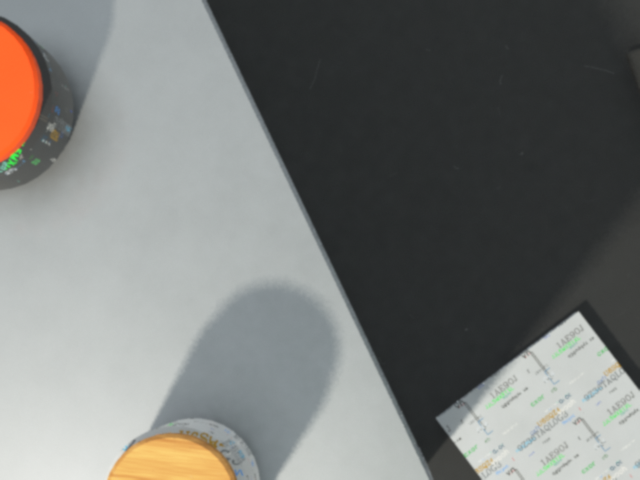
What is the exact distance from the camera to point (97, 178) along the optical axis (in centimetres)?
105.8

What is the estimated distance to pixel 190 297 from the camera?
1053 mm

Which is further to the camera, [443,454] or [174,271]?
[443,454]

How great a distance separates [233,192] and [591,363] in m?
0.532

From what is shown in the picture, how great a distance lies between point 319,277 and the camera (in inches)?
41.39

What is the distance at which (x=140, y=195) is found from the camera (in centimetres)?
105.7

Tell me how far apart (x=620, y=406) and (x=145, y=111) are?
587 millimetres

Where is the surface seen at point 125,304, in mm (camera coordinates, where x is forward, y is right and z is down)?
(1054, -107, 36)

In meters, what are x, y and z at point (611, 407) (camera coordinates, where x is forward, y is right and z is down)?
(1.500, 0.229, 0.131)

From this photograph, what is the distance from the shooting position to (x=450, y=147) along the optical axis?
5.042ft

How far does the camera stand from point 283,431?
3.437ft

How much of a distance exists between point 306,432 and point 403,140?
53.0 centimetres

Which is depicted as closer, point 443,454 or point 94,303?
point 94,303

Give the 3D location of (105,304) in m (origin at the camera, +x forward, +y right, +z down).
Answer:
(1.054, -0.118, 0.036)

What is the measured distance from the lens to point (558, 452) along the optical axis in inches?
59.01

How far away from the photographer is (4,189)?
1.052 metres

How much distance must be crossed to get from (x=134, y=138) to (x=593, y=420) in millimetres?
578

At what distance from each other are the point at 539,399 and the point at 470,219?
154 millimetres

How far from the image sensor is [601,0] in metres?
1.539

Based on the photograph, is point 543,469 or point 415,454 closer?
point 415,454

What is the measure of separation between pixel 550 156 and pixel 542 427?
217 mm
